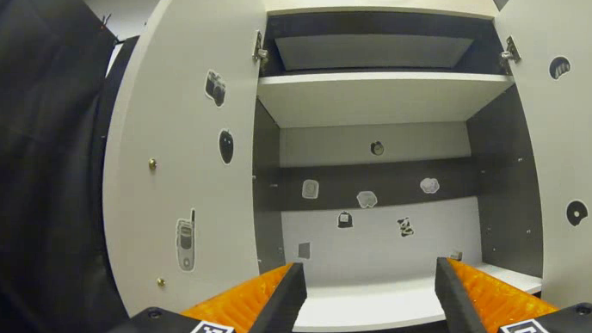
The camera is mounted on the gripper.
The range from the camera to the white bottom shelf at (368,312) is 38.7cm.
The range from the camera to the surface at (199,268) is 23.1cm.
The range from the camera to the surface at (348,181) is 67.8cm.
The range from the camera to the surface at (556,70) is 23.3cm.
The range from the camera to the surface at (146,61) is 16.7cm.
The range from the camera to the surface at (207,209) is 26.9cm.
